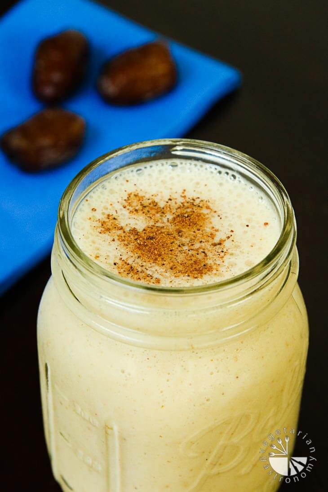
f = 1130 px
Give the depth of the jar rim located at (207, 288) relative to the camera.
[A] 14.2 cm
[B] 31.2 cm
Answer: B
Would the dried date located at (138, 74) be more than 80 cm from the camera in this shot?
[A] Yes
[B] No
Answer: B
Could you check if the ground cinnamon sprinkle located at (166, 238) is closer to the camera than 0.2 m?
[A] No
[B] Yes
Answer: A
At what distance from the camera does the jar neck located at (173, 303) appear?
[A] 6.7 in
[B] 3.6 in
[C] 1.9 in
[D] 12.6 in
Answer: D
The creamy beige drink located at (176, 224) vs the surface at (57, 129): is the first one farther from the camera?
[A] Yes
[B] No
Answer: B
